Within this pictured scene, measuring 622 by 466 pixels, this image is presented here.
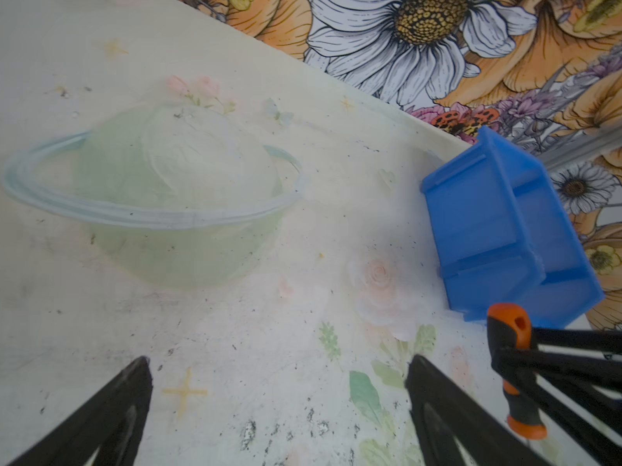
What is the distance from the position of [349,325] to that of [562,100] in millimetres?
643

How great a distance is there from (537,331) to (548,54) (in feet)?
1.689

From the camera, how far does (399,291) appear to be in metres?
0.354

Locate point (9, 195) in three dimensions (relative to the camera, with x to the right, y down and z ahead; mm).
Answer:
(-227, -26, 172)

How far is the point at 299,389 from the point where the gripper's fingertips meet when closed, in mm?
168

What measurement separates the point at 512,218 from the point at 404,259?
0.425 ft

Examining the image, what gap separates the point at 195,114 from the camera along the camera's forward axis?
0.926ft

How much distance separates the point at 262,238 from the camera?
0.899 feet

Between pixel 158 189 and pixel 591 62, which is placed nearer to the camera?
pixel 158 189

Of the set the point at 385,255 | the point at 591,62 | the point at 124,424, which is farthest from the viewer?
the point at 591,62

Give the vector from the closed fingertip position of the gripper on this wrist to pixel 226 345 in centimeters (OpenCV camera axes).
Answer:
(-6.2, 4.1, 12.5)

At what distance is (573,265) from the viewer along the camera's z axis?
0.405m

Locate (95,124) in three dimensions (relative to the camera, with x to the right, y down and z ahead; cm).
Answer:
(-20.2, -9.5, 22.2)

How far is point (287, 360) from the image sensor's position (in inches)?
9.59

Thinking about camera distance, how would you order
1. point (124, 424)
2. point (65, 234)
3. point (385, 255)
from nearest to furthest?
point (124, 424) < point (65, 234) < point (385, 255)

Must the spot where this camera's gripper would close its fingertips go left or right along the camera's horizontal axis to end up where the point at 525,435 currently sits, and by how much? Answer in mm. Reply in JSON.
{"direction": "right", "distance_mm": 154}

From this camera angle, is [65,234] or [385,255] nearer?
[65,234]

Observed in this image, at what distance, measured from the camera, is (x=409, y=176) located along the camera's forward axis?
46.6cm

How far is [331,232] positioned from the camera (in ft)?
1.077

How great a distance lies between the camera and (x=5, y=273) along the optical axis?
158 millimetres

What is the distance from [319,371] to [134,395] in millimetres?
204

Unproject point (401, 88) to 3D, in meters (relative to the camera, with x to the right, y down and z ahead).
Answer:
(0.170, -0.260, 0.518)

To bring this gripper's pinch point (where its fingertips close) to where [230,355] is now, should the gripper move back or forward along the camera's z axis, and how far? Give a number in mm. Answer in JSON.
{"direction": "forward", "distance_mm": 124}

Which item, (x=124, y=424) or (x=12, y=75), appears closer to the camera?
(x=124, y=424)

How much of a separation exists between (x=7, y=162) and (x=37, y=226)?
56mm

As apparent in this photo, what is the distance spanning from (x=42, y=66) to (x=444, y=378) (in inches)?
14.52

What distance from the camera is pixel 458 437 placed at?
7.8cm
